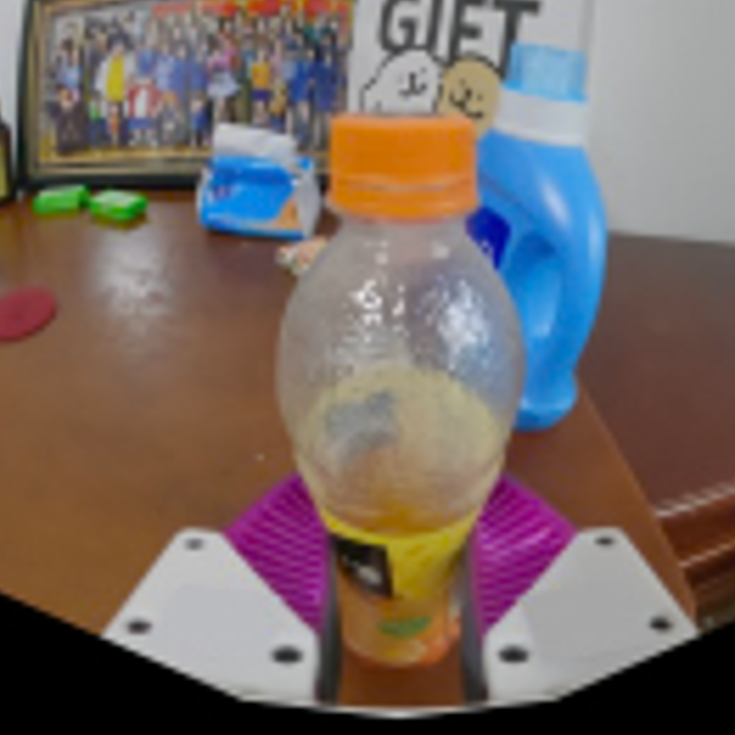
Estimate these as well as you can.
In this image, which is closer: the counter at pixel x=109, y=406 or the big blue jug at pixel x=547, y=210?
the big blue jug

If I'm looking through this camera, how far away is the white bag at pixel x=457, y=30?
Close to 38.3 cm.

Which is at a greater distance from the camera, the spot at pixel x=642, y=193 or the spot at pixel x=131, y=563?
That's the spot at pixel x=642, y=193.

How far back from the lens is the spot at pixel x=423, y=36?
41.8 cm.

